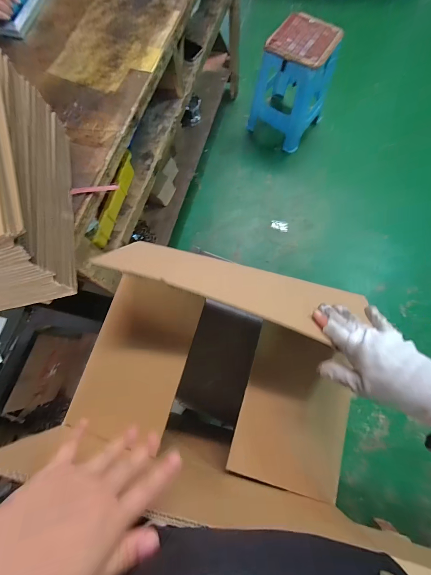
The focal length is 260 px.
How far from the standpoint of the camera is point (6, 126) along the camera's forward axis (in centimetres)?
44.2

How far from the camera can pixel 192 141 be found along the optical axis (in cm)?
129.6

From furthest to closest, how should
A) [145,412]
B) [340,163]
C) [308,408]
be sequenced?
[340,163] > [308,408] > [145,412]

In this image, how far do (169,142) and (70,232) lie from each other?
0.56 meters

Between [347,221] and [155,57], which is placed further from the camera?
[347,221]

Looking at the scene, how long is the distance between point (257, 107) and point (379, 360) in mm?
1574

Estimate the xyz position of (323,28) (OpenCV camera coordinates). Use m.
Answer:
(0.498, -1.197, 1.200)

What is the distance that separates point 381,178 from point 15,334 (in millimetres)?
1811

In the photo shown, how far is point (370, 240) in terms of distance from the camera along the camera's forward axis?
1.49 meters

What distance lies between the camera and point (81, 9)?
0.80 m

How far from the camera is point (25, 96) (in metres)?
0.53

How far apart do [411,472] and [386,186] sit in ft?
4.61

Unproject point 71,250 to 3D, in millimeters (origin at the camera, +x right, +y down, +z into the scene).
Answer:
(-317, -81, 570)

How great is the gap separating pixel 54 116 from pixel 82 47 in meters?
0.32

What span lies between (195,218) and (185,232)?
4.11 inches

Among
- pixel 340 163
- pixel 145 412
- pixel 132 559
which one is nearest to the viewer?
pixel 132 559

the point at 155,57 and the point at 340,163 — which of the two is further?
the point at 340,163

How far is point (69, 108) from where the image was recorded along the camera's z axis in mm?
686

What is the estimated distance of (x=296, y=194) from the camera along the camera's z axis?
1.51 m

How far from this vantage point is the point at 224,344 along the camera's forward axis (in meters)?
0.72

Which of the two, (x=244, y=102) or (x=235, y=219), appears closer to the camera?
(x=235, y=219)

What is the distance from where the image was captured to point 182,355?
428mm

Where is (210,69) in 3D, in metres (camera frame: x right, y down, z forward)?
(-0.027, -1.228, 1.460)
